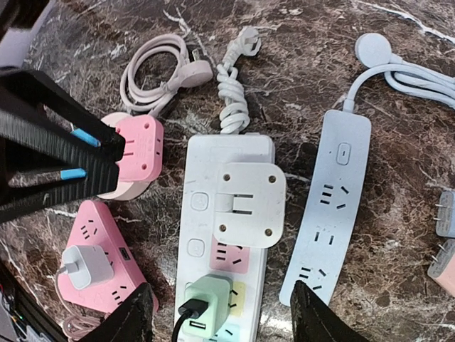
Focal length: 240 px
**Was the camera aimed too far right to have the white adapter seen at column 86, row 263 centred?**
yes

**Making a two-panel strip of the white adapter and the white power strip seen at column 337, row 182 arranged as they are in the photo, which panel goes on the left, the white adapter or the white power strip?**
the white adapter

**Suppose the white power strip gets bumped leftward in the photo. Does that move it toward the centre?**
yes

